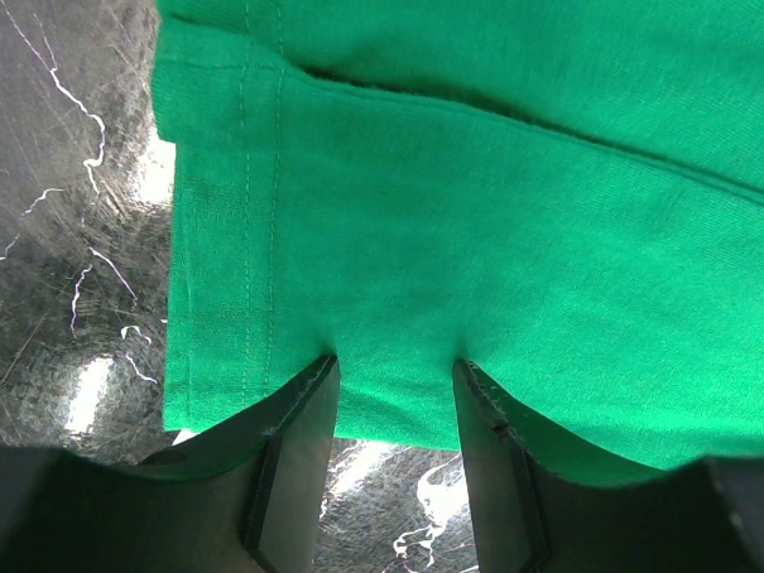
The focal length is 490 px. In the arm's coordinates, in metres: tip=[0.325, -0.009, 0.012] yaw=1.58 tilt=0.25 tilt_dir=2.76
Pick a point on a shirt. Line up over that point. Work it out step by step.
Shirt: pixel (499, 189)
Spot straight below the gripper: (392, 363)
Gap right in the picture: about 0.026 m
Gap up in the picture: about 0.058 m
Picture right, in the arm's axes = (cos(yaw), sin(yaw)) = (cos(1.58), sin(1.58)) = (-0.009, 1.000)
Picture up, in the arm's axes = (-sin(yaw), cos(yaw)) = (-1.000, -0.009)
Move = gap right * picture right + gap up * picture up = 0.026 * (-0.009, 1.000) + 0.058 * (-1.000, -0.009) = (-0.058, 0.025) m
Goal = tip + move = (0.325, -0.009) + (-0.058, 0.025) = (0.267, 0.016) m
Distance to move = sqrt((-0.058)^2 + 0.025^2) = 0.063 m
Lined up to begin with (within 0.02 m)? 0.063 >= 0.02, so no
